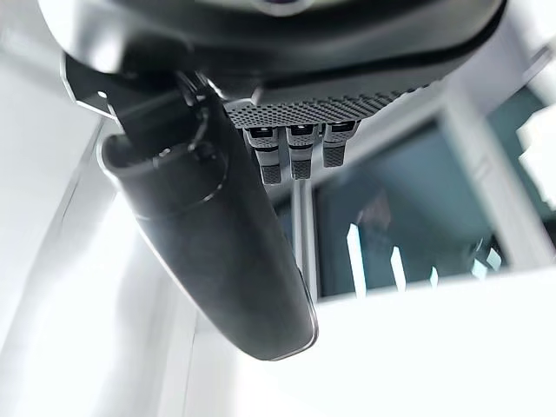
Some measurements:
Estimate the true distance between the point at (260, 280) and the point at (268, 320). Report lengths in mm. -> 18 millimeters.
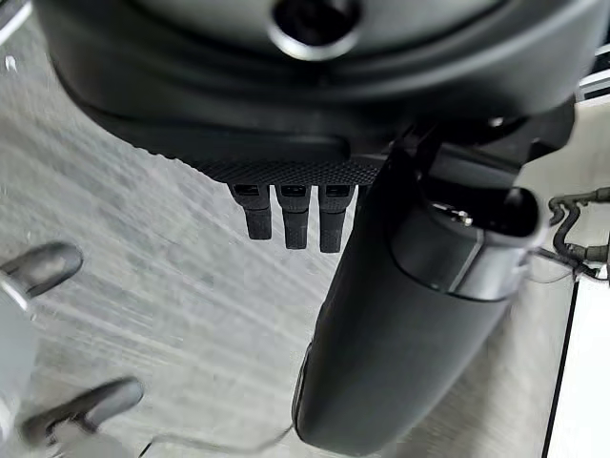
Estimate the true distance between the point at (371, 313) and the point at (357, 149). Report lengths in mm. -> 37 millimeters.
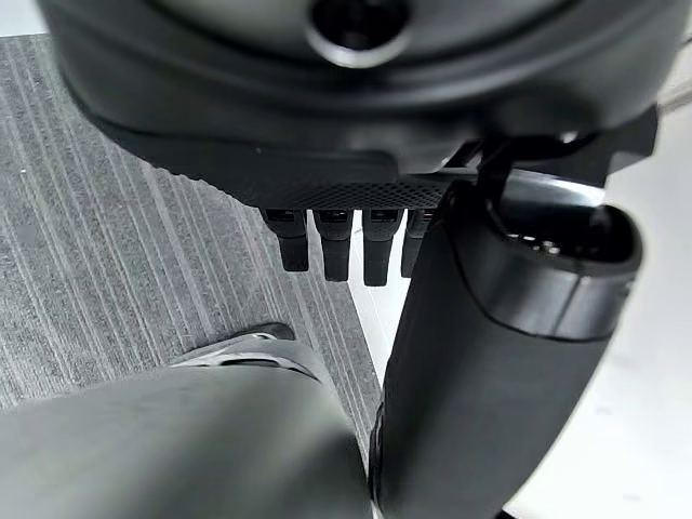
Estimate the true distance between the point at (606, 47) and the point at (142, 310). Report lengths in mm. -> 629 millimeters.
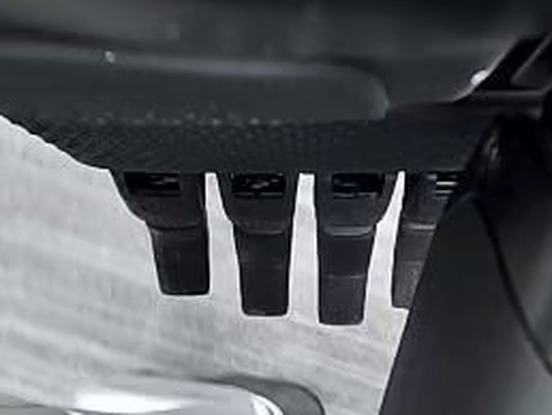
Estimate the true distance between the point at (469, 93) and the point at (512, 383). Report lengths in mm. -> 32 millimeters.
